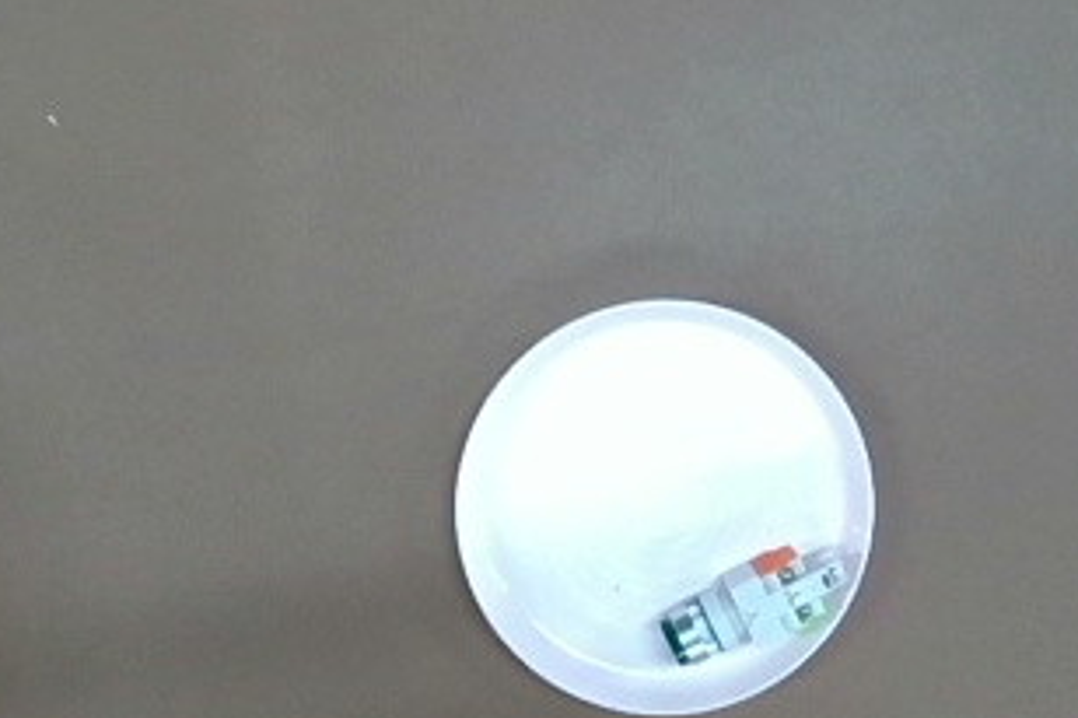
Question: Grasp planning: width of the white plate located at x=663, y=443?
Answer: About 7.3 inches

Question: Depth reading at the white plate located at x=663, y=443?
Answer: About 23.8 inches

